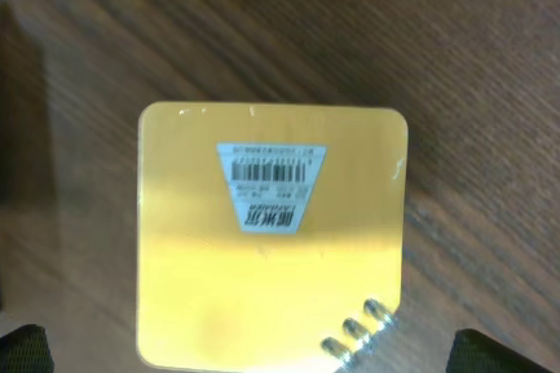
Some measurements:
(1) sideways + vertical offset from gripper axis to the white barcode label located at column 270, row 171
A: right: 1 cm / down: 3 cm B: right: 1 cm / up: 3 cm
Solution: B: right: 1 cm / up: 3 cm
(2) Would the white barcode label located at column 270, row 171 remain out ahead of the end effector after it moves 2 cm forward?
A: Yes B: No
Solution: A: Yes
